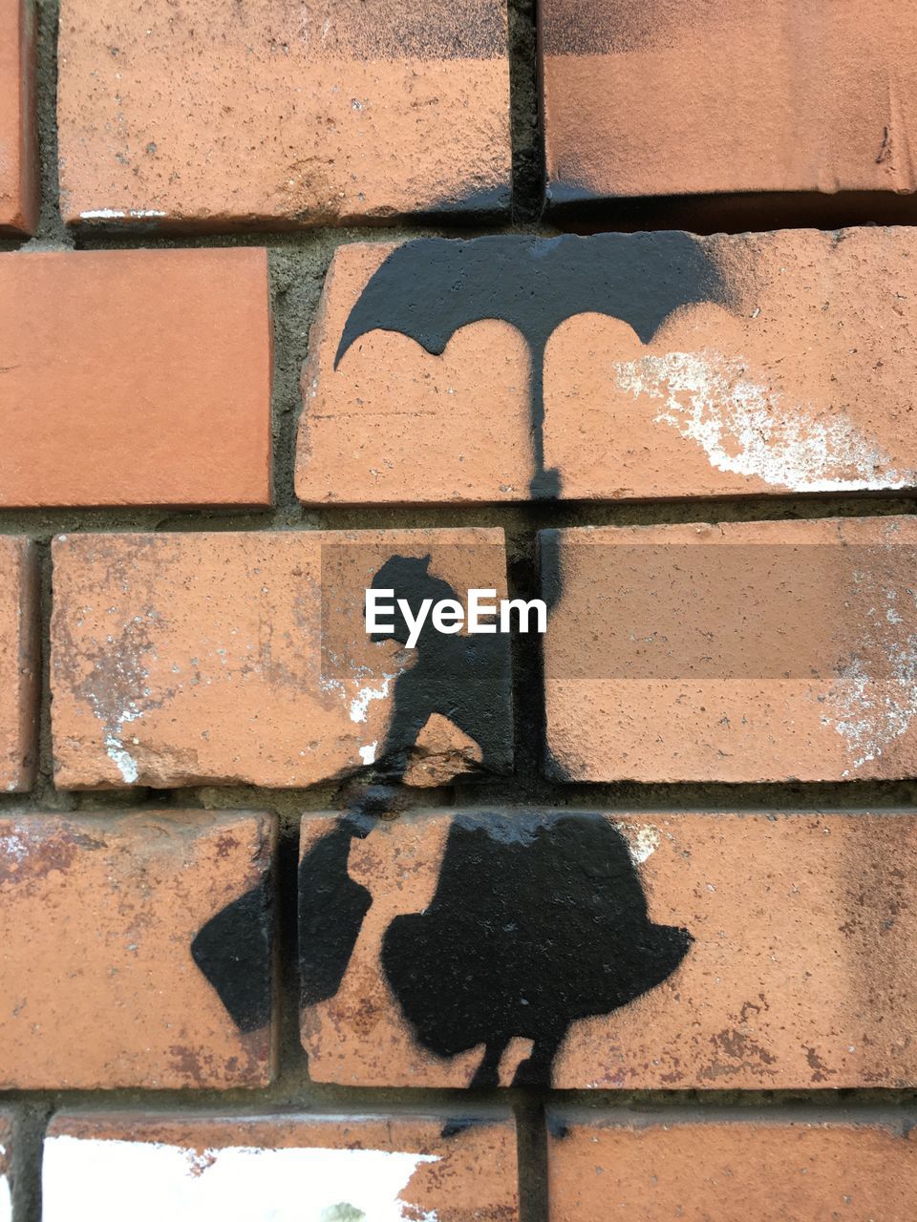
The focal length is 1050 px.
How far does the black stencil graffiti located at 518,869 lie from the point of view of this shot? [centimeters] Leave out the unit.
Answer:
25.7
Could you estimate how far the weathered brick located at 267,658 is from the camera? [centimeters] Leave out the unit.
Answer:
25.8
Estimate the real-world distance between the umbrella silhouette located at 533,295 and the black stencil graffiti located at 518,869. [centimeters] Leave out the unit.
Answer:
14.2
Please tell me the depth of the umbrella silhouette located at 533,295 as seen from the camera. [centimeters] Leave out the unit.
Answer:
26.1
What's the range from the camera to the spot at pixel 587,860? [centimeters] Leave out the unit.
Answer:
25.6
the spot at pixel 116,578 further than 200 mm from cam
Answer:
yes
